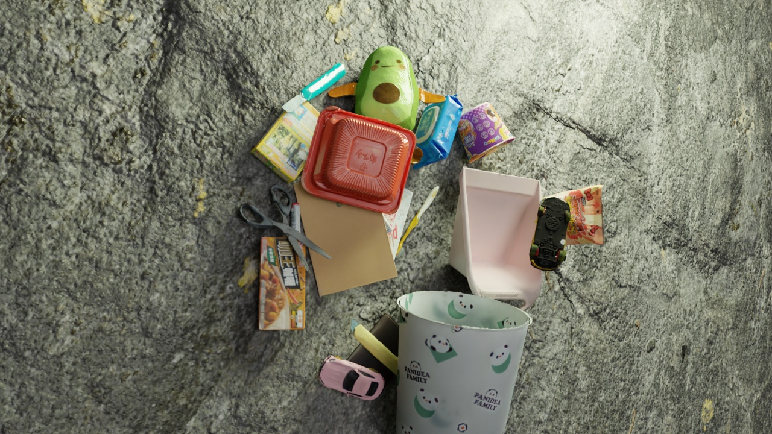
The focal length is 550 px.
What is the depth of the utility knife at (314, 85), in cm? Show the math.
Edges: (285, 110), (344, 66)
True size parallel to the image plane ~ 13.6 cm
Size in pixels = sqrt((344 - 285)**2 + (110 - 66)**2) = 74 px
Depth = focal length * true size / size in pixels = 550 * 13.6 / 74 = 101.1 cm
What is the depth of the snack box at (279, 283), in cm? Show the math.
Edges: (282, 237), (282, 330)
True size parallel to the image plane ~ 15.6 cm
Size in pixels = 330 - 237 = 93 px
Depth = focal length * true size / size in pixels = 550 * 15.6 / 93 = 92.3 cm
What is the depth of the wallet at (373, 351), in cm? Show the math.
Edges: (384, 314), (370, 399)
True size parallel to the image plane ~ 15.9 cm
Size in pixels = sqrt((384 - 370)**2 + (399 - 314)**2) = 86 px
Depth = focal length * true size / size in pixels = 550 * 15.9 / 86 = 101.7 cm
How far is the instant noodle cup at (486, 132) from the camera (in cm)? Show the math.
Edges: (468, 161), (514, 136)
True size parallel to the image plane ~ 11.2 cm
Size in pixels = sqrt((514 - 468)**2 + (161 - 136)**2) = 52 px
Depth = focal length * true size / size in pixels = 550 * 11.2 / 52 = 118.5 cm
